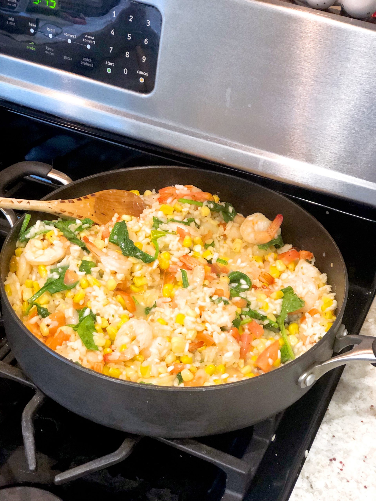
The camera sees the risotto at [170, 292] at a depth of 59.1cm.
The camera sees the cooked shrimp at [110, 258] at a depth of 59.6cm.
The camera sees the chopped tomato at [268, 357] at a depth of 54.4cm.
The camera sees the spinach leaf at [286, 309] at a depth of 58.1cm.
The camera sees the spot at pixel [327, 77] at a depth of 53.1cm.
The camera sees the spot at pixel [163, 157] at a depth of 63.9cm.
